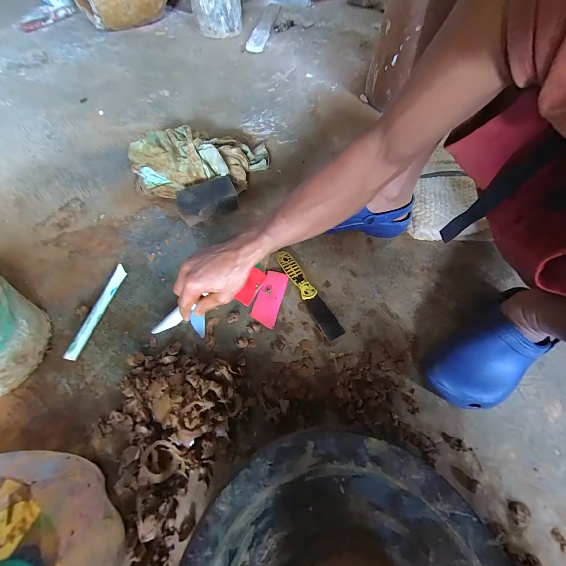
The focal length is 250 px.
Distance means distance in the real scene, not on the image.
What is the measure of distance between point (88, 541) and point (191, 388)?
16.3 cm

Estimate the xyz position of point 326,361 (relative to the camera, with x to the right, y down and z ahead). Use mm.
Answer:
(72, 130, 414)

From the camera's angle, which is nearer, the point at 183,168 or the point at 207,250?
the point at 207,250

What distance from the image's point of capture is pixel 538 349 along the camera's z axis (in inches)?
14.16

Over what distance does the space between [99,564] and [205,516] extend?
0.328ft

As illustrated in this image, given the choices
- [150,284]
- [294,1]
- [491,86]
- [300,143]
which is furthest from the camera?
[294,1]

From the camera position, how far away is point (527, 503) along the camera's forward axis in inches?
13.43

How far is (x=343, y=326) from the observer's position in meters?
0.445

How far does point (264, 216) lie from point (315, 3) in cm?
112.5

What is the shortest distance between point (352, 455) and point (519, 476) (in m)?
0.281

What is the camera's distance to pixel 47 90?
2.375 ft

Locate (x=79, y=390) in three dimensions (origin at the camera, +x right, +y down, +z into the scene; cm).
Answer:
(-31.5, 16.6, 38.5)

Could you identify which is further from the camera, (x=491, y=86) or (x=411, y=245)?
(x=411, y=245)

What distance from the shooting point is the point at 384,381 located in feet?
1.319

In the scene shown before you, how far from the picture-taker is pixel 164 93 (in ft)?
2.374

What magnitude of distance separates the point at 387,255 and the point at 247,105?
58.5cm

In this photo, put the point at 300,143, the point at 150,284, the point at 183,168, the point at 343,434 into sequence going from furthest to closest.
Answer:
the point at 300,143
the point at 183,168
the point at 150,284
the point at 343,434

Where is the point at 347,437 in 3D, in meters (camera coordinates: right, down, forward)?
(0.075, 0.180, 0.291)

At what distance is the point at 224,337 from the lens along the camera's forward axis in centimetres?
42.8

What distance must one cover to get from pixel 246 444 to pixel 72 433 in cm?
25.0

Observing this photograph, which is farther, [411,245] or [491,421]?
[411,245]

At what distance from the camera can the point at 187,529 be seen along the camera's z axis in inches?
12.37

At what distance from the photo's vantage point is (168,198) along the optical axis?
562mm
